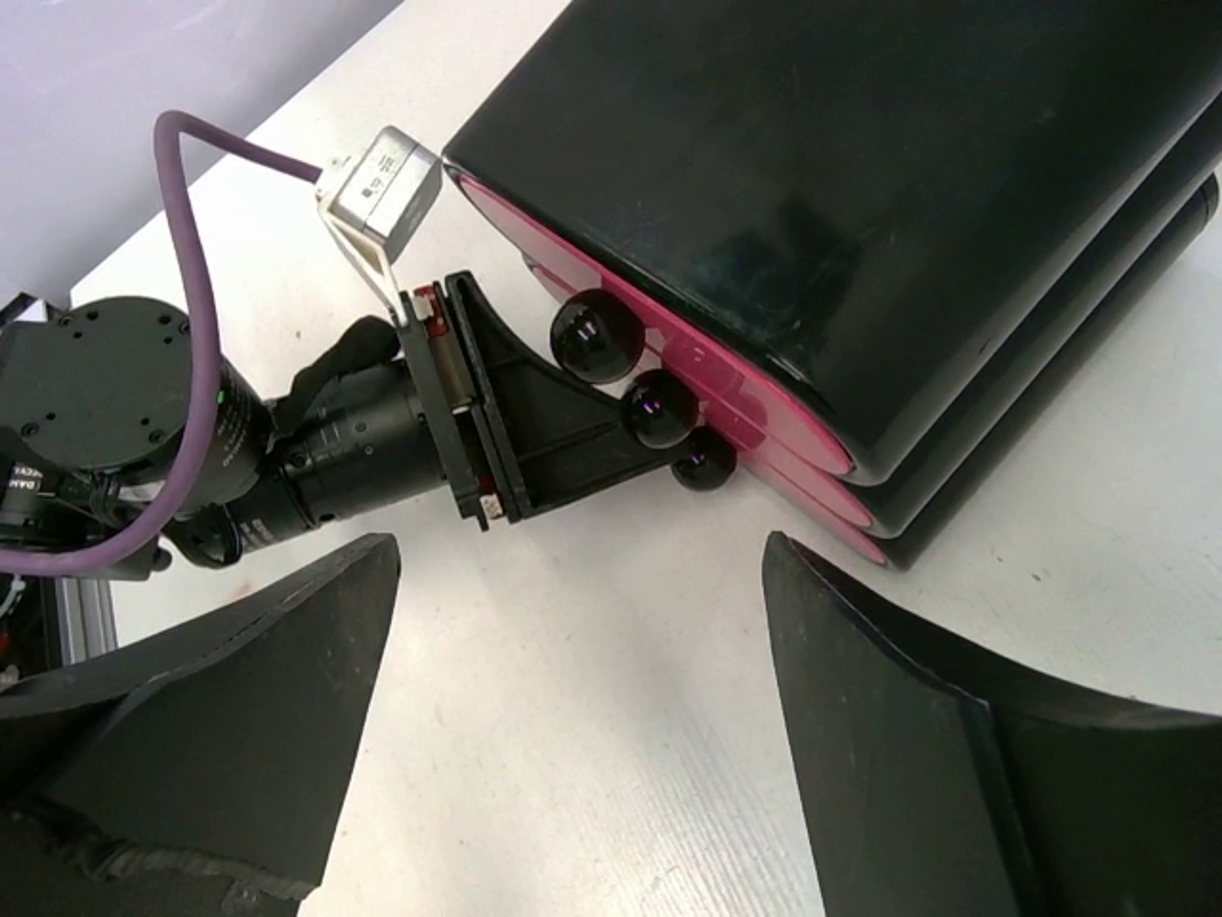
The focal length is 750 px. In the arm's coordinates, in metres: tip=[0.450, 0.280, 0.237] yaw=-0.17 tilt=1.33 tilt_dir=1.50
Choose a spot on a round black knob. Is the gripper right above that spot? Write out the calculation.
Round black knob: at (596, 329)
Going straight down, the gripper lands at: (775, 691)
Offset right in the picture ≈ -0.018 m
Offset up in the picture ≈ 0.087 m
Picture right, in the arm's axes = (cos(yaw), sin(yaw)) = (cos(-0.17), sin(-0.17)) = (0.986, -0.169)
Picture up, in the arm's axes = (-sin(yaw), cos(yaw)) = (0.169, 0.986)
Move = offset right × picture right + offset up × picture up = -0.018 × (0.986, -0.169) + 0.087 × (0.169, 0.986) = (-0.003, 0.089) m
Goal = tip + move = (0.450, 0.280) + (-0.003, 0.089) = (0.447, 0.369) m
Distance to move = √((-0.003)² + 0.089²) = 0.089 m
Lined up (within 0.02 m)? 0.089 ≥ 0.02, so no
